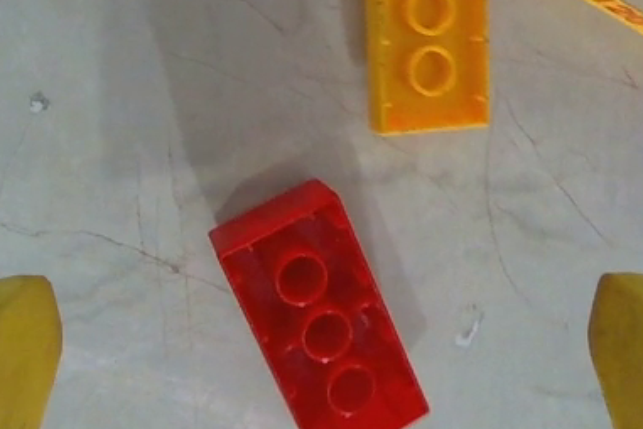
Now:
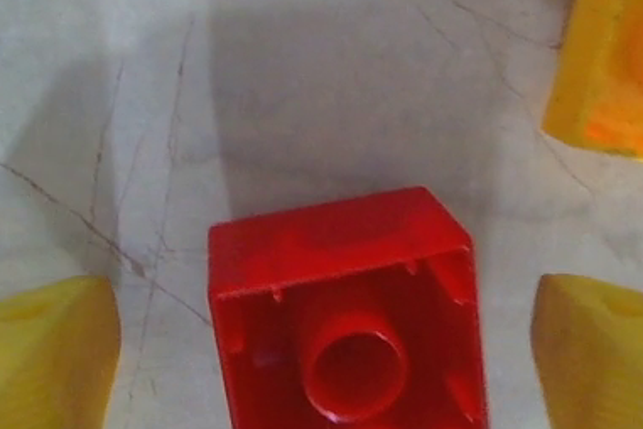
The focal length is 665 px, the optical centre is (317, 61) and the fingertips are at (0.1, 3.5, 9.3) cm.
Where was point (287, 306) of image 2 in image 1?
[258, 256]
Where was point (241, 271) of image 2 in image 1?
[229, 242]
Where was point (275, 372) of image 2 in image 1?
[262, 292]
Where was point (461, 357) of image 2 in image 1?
[352, 255]
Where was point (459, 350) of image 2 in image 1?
[350, 252]
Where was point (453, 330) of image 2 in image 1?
[343, 243]
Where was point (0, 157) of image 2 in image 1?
[86, 229]
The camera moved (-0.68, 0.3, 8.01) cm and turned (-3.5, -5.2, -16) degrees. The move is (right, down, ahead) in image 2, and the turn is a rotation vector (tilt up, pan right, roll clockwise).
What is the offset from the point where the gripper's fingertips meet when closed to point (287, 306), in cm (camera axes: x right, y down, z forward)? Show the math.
In image 1: (258, 256)
Lens distortion: small
With the camera's turn undone = (258, 256) rotated by (3.5, 5.2, 16) degrees = (273, 197)
Disparity in y = 197 - 306 = -109 px
Pixels from centre = 197 - 61 = 136 px
Depth = (focal length · move down - pixels from centre · move ahead) / disparity = (665 · 0.3 - 136 · 8.01) / (-109) = (199.5 - 1089.36) / (-109) = -889.86 / (-109) = 8.2 cm
Right of the camera = (x - centre x) · depth / focal length = (287 - 317) · 8.2 / 665 = -0.4 cm
Down from the camera = (y - centre y) · depth / focal length = (306 - 61) · 8.2 / 665 = 3.0 cm
From the fingertips = (right, down, depth) - fingertips = (-0.4, 3.0, 8.2) - (0.1, 3.5, 9.3) = (-0.5, -0.5, -1.1) cm
Between the fingers? yes
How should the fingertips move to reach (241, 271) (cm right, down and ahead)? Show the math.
In image 1: (229, 242)
Lens distortion: small
With the camera's turn undone = (229, 242) rotated by (3.5, 5.2, 16) degrees = (250, 176)
Disparity in y = 176 - 271 = -95 px
Pixels from centre = 176 - 61 = 115 px
Depth = (focal length · move down - pixels from centre · move ahead) / disparity = (665 · 0.3 - 115 · 8.01) / (-95) = (199.5 - 921.15) / (-95) = -721.65 / (-95) = 7.6 cm
Right of the camera = (x - centre x) · depth / focal length = (241 - 317) · 7.6 / 665 = -0.9 cm
Down from the camera = (y - centre y) · depth / focal length = (271 - 61) · 7.6 / 665 = 2.4 cm
From the fingertips = (right, down, depth) - fingertips = (-0.9, 2.4, 7.6) - (0.1, 3.5, 9.3) = (-1.0, -1.1, -1.7) cm
Between the fingers? maybe
